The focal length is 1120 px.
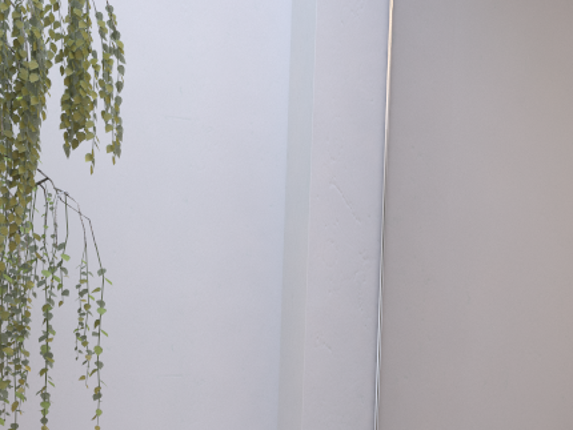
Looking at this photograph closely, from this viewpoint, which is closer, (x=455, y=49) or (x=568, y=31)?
(x=568, y=31)

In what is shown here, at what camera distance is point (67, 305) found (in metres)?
3.98

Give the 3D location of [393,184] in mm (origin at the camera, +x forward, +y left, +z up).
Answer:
(4259, -371, 118)

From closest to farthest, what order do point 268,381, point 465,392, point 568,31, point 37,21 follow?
1. point 37,21
2. point 568,31
3. point 465,392
4. point 268,381

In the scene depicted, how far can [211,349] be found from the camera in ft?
13.7

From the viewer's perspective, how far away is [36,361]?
12.9 feet

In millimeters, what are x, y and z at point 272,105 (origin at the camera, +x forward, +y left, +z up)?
(4374, 50, 386)

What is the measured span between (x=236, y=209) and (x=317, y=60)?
596 mm

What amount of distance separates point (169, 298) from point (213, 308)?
154 millimetres

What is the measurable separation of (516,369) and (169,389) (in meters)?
1.24

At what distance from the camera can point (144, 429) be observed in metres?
4.04

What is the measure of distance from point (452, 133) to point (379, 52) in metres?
0.57

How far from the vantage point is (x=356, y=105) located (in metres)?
4.31

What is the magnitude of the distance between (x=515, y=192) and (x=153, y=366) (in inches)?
53.8

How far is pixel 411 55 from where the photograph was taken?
4245 millimetres

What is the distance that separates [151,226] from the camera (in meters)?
4.13

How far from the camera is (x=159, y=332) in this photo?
13.5 ft

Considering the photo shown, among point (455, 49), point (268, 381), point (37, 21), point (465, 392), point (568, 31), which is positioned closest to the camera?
point (37, 21)

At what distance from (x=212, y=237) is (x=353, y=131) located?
62 centimetres

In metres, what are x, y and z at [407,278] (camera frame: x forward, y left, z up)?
(4.12, -0.41, -0.22)

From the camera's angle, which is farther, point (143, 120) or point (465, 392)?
point (143, 120)

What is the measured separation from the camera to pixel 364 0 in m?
4.36

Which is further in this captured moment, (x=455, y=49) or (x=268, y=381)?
(x=268, y=381)
